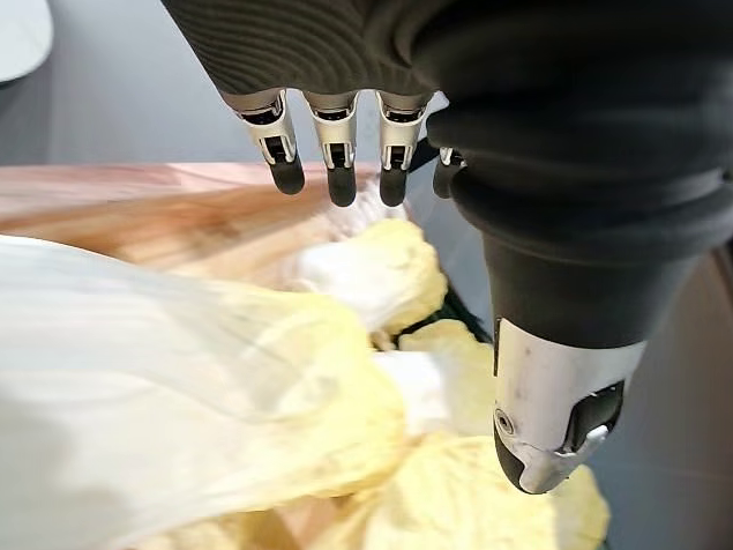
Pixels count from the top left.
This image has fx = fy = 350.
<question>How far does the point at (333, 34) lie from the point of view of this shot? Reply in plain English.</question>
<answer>The z-distance from the camera to the point at (333, 34) is 0.068 metres.</answer>
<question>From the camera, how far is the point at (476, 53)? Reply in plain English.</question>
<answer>Measured from the camera, the point at (476, 53) is 0.050 metres away.</answer>
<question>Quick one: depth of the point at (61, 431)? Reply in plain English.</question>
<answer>The camera depth at the point at (61, 431) is 0.124 metres.</answer>
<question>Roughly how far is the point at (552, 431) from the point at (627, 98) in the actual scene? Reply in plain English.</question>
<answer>The vector from the point at (552, 431) to the point at (627, 98) has a length of 0.068 metres.</answer>
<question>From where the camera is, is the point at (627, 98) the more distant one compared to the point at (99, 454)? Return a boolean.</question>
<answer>false</answer>
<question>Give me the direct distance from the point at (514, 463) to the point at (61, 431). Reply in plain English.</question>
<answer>The point at (61, 431) lies at a distance from the point at (514, 463) of about 0.150 metres.</answer>
